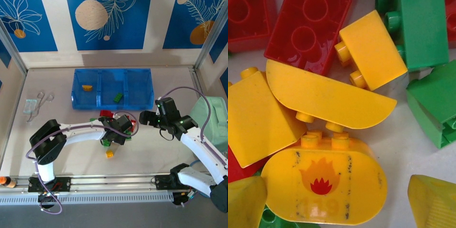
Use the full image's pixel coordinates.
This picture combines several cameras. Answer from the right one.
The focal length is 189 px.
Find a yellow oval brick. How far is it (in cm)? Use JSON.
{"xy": [323, 185], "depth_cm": 9.2}
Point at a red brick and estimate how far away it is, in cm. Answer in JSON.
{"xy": [311, 31], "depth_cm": 9.2}
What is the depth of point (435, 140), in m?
0.107
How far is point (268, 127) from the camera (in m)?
0.090
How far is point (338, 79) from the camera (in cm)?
11.8
